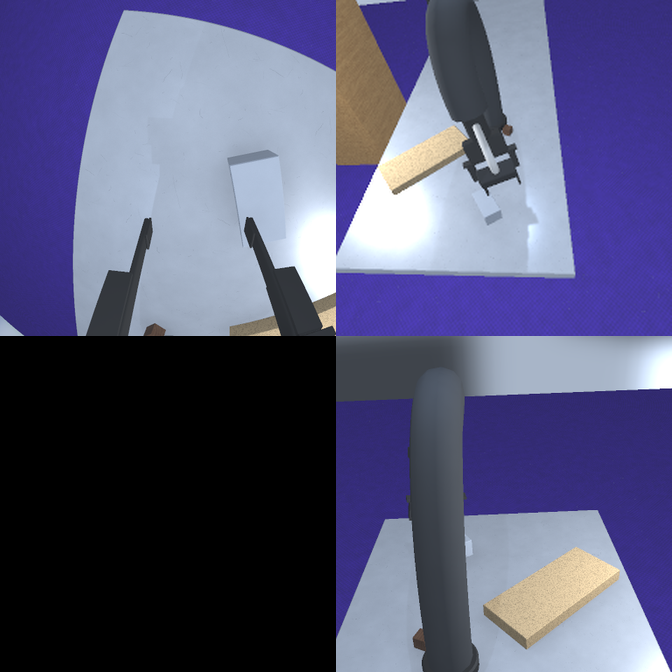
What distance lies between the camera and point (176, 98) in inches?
7.74

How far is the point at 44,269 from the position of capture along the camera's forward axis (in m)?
1.60

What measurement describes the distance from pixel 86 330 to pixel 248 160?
0.46m

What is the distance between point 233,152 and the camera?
0.637ft

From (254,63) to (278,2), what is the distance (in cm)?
110.9

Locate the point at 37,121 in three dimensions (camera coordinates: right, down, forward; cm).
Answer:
(-92.2, -32.2, 125.8)

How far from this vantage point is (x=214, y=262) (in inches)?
8.80

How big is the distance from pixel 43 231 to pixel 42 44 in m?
1.42

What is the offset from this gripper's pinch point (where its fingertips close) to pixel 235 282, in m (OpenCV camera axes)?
(0.057, 0.097, 0.064)

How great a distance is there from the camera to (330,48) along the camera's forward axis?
2.456ft

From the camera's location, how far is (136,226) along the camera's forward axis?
0.24m

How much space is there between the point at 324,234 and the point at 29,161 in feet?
5.54

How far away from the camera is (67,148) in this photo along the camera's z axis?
48.50 inches

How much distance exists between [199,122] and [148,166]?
2.70 inches

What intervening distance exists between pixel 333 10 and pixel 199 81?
1.31 m

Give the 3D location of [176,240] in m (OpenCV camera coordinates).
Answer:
(0.009, 0.083, 0.228)

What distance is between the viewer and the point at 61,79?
3.779 feet

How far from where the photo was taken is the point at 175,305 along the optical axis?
0.25 meters

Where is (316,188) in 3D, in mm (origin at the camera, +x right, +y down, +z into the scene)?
(153, 22, 180)
